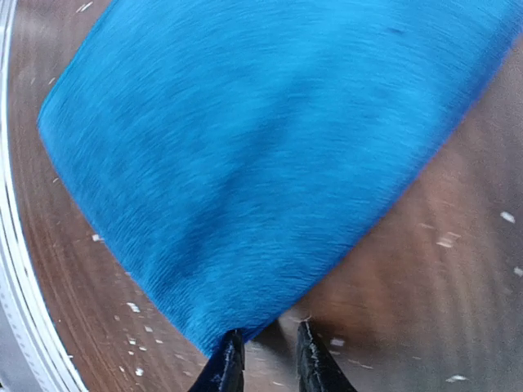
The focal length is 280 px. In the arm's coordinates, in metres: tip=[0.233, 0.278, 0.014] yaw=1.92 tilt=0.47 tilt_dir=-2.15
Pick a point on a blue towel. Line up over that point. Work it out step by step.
Blue towel: pixel (231, 139)
Spot straight below the gripper: (273, 336)
Offset right in the picture ≈ -0.012 m
Offset up in the picture ≈ 0.073 m
Picture right, in the arm's axes = (cos(yaw), sin(yaw)) = (cos(1.92), sin(1.92)) = (-0.342, 0.940)
Picture up, in the arm's axes = (-sin(yaw), cos(yaw)) = (-0.940, -0.342)
Move = offset right × picture right + offset up × picture up = -0.012 × (-0.342, 0.940) + 0.073 × (-0.940, -0.342) = (-0.065, -0.036) m
Target = tip + move = (0.233, 0.278) + (-0.065, -0.036) = (0.168, 0.242) m
Distance to move = √((-0.065)² + (-0.036)²) = 0.074 m
Already lined up (within 0.02 m)? 0.074 ≥ 0.02, so no
